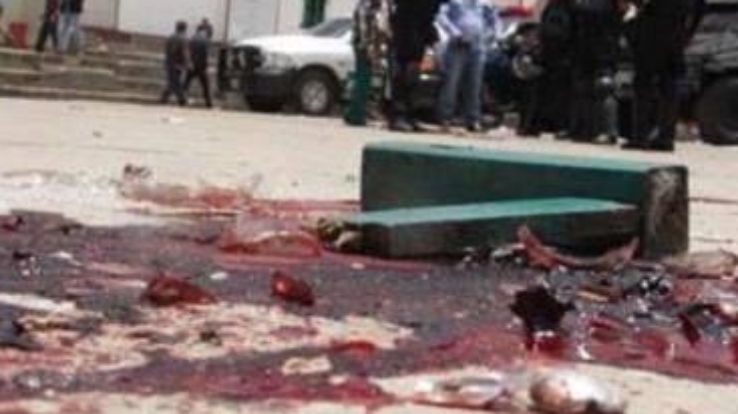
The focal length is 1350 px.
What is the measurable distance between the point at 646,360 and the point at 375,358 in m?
0.41

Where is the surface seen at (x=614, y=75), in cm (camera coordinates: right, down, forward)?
(224, -120, 1220)

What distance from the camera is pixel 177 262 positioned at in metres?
2.50

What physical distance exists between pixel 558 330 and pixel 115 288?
69 centimetres

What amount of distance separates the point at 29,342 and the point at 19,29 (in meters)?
29.2

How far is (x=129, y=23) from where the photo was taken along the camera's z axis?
31128 millimetres

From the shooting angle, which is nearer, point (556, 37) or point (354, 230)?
point (354, 230)

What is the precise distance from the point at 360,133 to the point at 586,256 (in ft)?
23.6

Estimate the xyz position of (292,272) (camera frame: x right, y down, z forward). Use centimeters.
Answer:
(-14, 12, 243)

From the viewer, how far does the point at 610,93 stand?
40.5 ft

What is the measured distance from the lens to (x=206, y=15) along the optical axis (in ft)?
107

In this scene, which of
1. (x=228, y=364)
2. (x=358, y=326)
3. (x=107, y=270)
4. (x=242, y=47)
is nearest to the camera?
(x=228, y=364)

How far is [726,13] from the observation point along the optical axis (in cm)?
1329

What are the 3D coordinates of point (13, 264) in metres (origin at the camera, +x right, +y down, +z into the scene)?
(-0.60, 0.10, 2.31)

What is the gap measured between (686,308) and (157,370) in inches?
42.9

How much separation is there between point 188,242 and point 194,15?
99.5ft

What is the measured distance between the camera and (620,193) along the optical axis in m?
2.97

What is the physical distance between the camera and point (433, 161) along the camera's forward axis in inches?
125

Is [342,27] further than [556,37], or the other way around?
[342,27]

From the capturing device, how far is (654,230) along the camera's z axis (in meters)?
2.97

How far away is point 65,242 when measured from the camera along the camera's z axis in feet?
8.73

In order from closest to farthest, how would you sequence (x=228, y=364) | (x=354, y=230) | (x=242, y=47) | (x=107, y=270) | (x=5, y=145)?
(x=228, y=364)
(x=107, y=270)
(x=354, y=230)
(x=5, y=145)
(x=242, y=47)
